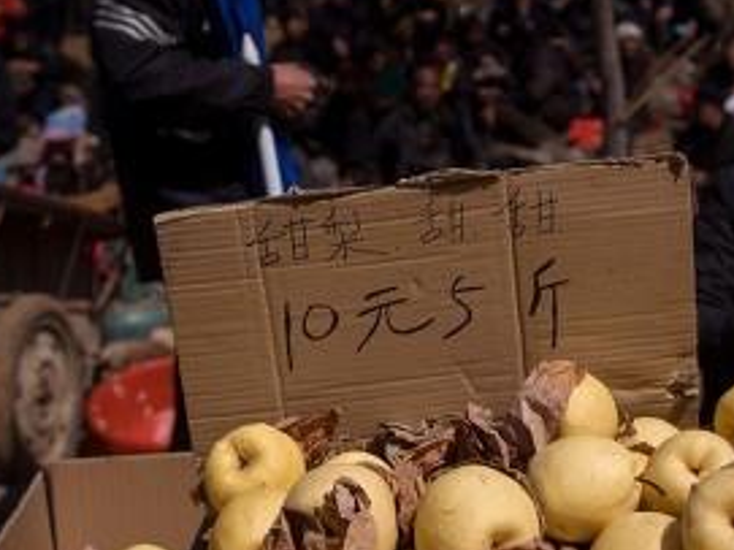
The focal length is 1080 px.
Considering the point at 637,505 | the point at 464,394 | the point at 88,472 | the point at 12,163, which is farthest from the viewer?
the point at 12,163

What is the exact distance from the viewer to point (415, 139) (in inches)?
459

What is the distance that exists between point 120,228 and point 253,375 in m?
5.13

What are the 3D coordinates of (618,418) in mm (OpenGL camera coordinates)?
(541, -306, -2310)

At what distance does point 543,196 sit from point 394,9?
13036 mm

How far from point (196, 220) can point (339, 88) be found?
1057 cm

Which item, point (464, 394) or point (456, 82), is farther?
point (456, 82)

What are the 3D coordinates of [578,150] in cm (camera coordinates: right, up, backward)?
(237, 139, -1184)

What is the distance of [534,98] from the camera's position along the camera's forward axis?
12784mm

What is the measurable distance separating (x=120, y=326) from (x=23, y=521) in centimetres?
526

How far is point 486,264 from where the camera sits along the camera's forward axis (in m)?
2.32

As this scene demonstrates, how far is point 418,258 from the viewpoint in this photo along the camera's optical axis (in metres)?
2.34

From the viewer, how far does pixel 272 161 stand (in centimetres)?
337

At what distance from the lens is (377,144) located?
11.6 m

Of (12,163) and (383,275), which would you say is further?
(12,163)

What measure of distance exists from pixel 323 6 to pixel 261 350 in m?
12.7

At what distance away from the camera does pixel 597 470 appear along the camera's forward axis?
6.35 ft

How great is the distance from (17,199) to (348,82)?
712cm

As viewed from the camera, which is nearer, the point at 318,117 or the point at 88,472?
the point at 88,472

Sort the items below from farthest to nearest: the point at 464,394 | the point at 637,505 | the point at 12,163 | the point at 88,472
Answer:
the point at 12,163 > the point at 88,472 > the point at 464,394 > the point at 637,505

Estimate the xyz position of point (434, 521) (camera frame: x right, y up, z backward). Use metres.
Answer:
(0.12, -0.42, -1.89)

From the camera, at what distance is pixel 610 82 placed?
20.8 feet

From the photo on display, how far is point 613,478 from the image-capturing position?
76.3 inches
